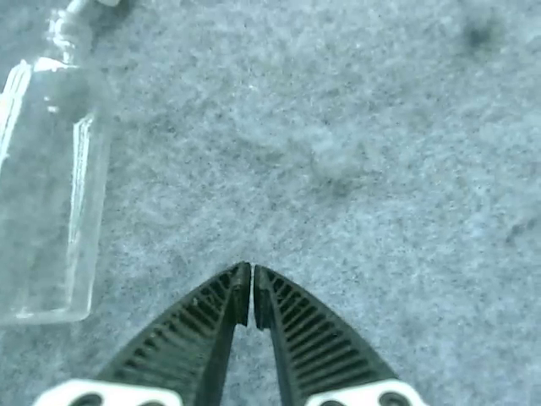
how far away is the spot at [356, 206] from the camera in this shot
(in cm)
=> Approx. 14.7 centimetres.
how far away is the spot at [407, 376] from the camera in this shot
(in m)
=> Approx. 0.131 metres.
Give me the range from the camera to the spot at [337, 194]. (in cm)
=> Approx. 14.8 centimetres.
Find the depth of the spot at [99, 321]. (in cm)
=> Approx. 14.2 centimetres.
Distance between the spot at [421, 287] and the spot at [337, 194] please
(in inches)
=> Approx. 1.8 inches.
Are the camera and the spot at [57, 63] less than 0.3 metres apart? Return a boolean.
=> True
